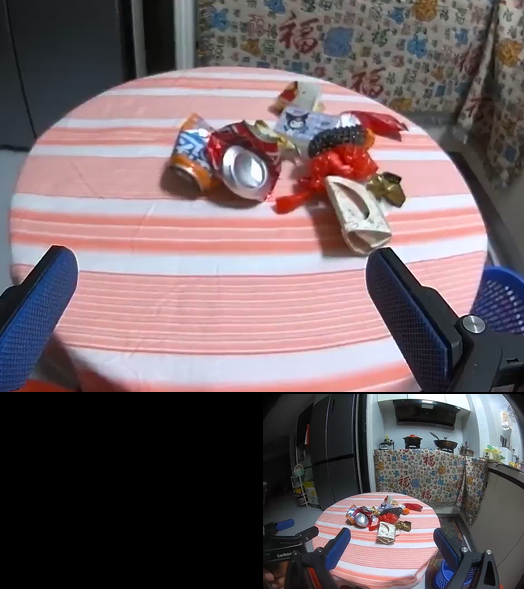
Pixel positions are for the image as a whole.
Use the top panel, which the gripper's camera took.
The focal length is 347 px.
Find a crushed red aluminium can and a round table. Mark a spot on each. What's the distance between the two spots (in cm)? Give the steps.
Crushed red aluminium can: pixel (245, 168), depth ≈ 38.5 cm
Round table: pixel (201, 318), depth ≈ 28.0 cm
Difference across the image ≈ 13.7 cm
Depth difference = 38.5 − 28.0 = 10.5 cm
Straight-line distance = √(difference across the image² + depth difference²) = √(13.7² + 10.5²) = 17.3 cm
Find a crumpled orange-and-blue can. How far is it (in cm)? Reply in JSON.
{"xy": [189, 157], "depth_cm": 39.2}
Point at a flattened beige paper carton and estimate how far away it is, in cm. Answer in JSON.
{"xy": [357, 218], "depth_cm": 32.9}
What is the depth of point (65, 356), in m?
0.246
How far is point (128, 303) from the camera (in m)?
0.288
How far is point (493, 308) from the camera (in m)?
0.557
